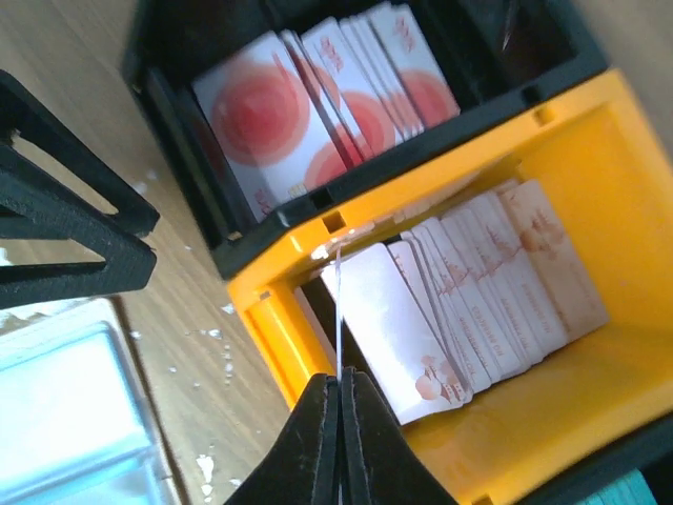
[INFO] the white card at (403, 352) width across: 35 millimeters
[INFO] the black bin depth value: 191 millimeters
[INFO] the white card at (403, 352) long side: 86 millimeters
